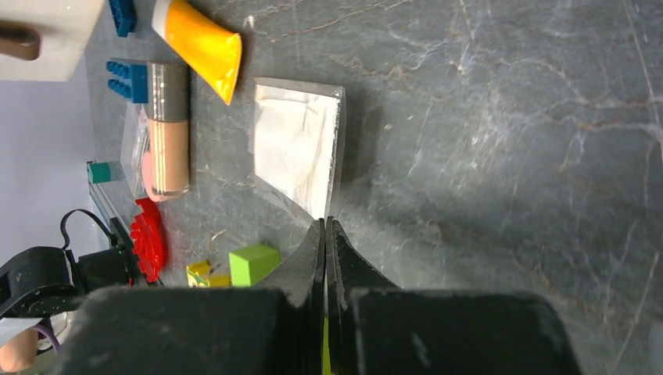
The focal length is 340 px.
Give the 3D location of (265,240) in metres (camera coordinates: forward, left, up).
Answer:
(0.237, 0.045, -0.036)

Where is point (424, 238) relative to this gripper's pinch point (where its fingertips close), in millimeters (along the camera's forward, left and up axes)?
(-6, -42, -4)

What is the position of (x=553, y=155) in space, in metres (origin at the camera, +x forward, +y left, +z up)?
(0.105, -0.070, 0.010)

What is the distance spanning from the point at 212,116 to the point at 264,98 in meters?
0.079

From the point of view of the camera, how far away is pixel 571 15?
0.315 ft

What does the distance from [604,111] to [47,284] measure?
560 mm

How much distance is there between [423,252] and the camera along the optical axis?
0.145 meters

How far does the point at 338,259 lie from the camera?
0.096 meters

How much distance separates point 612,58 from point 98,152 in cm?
72.4

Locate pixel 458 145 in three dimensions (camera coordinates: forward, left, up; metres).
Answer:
(0.127, -0.048, 0.016)

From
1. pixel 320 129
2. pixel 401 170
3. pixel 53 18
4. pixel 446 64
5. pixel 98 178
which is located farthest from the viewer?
pixel 98 178

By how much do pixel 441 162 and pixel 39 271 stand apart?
0.524 meters

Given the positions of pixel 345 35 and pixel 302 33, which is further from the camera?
pixel 302 33

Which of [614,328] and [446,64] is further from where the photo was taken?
[446,64]

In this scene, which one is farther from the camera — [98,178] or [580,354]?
[98,178]

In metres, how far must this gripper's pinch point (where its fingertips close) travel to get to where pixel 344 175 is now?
0.033

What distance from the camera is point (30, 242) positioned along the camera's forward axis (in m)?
0.701

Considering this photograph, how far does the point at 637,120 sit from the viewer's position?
90mm

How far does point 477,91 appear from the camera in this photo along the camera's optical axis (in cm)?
11.8

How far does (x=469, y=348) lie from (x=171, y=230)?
0.399 m

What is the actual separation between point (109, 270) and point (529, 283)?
548 millimetres

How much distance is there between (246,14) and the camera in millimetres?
210

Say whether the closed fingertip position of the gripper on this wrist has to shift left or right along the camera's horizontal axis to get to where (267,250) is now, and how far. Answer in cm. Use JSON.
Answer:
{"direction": "left", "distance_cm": 4.0}

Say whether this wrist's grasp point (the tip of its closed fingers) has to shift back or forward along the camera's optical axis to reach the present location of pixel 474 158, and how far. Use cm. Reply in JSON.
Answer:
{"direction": "back", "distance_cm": 2.7}

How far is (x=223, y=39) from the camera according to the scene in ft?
0.697

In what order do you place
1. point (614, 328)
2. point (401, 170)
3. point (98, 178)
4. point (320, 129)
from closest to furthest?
point (614, 328)
point (401, 170)
point (320, 129)
point (98, 178)

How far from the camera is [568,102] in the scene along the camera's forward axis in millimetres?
100
